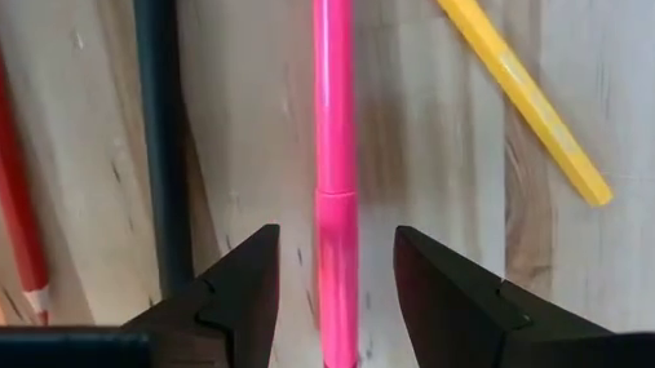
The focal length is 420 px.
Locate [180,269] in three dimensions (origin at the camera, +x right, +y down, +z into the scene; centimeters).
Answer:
(-4.4, 2.5, 12.3)

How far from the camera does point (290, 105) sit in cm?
11.5

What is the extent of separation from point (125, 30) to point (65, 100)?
0.084ft

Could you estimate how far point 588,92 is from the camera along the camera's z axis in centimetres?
12.2

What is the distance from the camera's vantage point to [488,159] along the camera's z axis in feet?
0.413

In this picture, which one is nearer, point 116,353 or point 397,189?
point 116,353

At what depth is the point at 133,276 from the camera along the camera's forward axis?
0.416ft

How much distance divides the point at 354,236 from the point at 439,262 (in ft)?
0.114

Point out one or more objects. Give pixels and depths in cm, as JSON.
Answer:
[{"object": "pink pen", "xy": [336, 158], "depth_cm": 10.8}, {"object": "counter", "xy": [653, 93], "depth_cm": 12.4}]

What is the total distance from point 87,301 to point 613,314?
175 millimetres

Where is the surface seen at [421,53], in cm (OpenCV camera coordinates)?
(2.5, -3.5, 11.4)

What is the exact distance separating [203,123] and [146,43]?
0.082ft

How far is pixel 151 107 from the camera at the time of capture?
106 millimetres

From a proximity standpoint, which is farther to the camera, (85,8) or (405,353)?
(405,353)

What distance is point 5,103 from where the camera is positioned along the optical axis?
0.348ft

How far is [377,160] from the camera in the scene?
0.402 feet

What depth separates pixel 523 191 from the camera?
0.427 ft

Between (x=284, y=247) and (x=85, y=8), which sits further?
(x=284, y=247)
